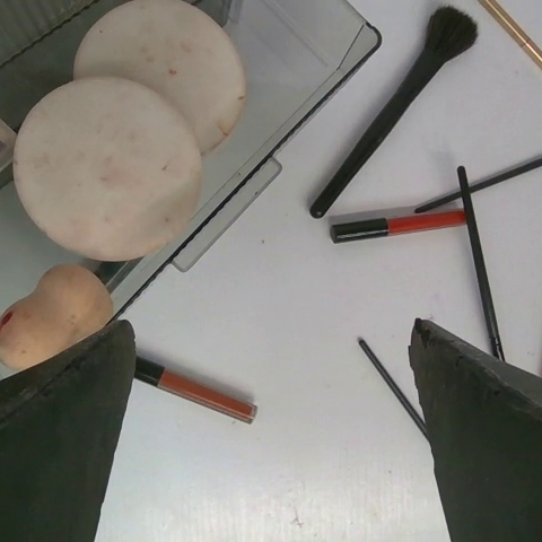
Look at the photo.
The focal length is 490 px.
To be level with the red lip tube at pixel column 372, row 228, the gripper must still advance 155 mm.
Along the gripper's pointing direction, the thin black brush at pixel column 452, row 28 lies ahead of the fingertips by 280 mm.
The side of the gripper that the red lip tube at pixel column 372, row 228 is on is the right.
Centering the tool tip on the thin black brush at pixel column 452, row 28 calls for a sideways translation of 131 mm right.
